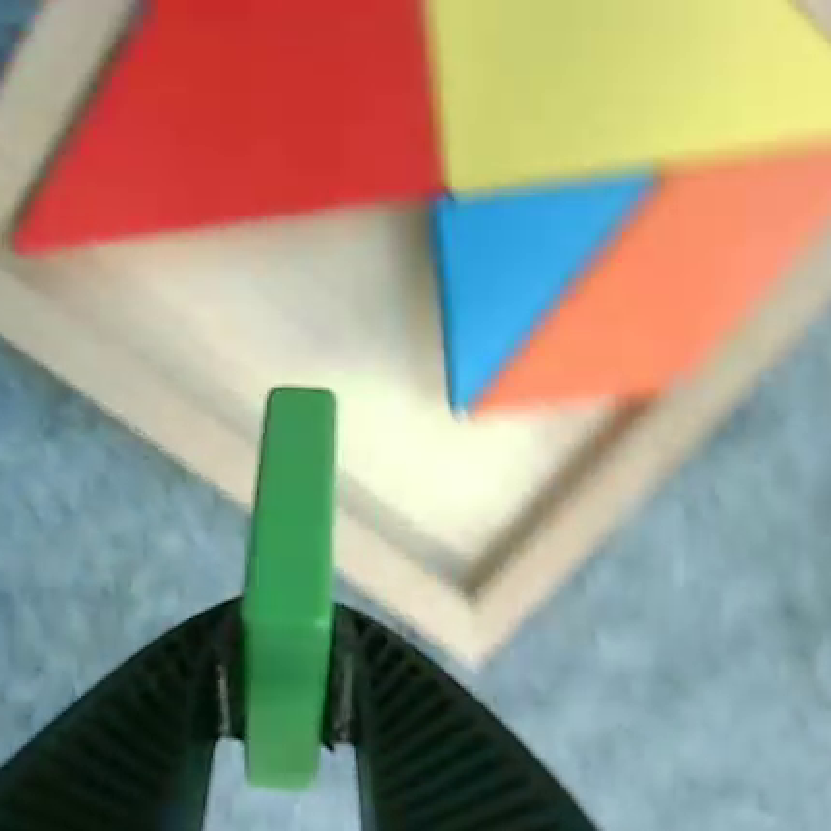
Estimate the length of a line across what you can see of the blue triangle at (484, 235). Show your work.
True size ≈ 2.4 cm
Edges: (443, 201), (561, 299)
Apparent size = √((561 − 443)² + (299 − 201)²) = 153 px
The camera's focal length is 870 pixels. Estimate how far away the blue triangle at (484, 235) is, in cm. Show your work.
Distance = focal length × true size ÷ apparent size = 870 × 2.4 ÷ 153 = 13.6 cm
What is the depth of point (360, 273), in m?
0.14
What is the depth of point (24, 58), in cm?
12.7
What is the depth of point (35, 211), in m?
0.14
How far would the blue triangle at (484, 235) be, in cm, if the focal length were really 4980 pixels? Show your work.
Distance = focal length × true size ÷ apparent size = 4980 × 2.4 ÷ 153 = 78.1 cm
